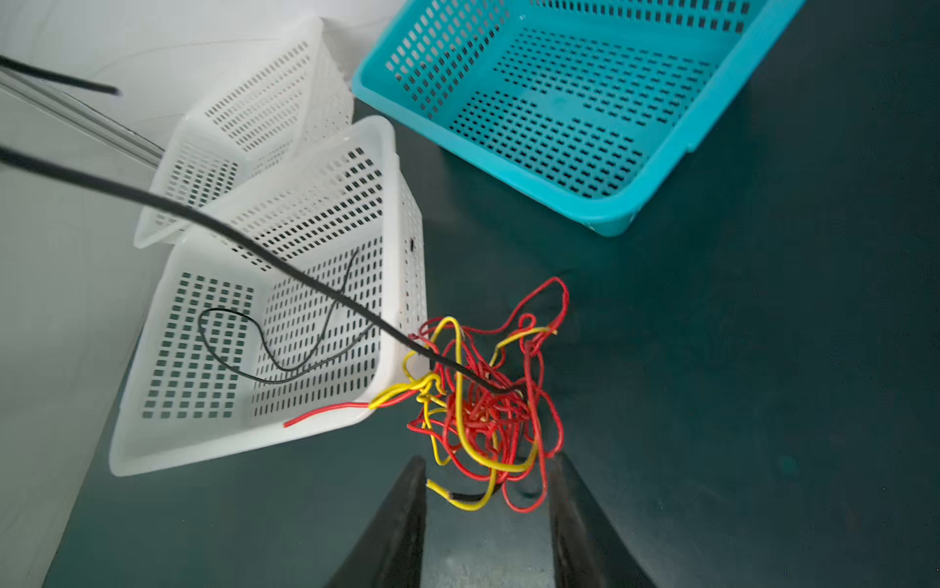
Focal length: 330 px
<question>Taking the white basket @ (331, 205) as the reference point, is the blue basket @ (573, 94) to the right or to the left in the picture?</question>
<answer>right</answer>
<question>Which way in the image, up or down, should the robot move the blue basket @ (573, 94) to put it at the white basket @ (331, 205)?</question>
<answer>down</answer>
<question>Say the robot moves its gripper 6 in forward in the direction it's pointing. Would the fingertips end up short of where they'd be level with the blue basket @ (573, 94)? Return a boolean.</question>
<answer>true</answer>
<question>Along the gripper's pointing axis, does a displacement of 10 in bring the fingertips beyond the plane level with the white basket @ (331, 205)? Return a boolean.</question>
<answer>false</answer>
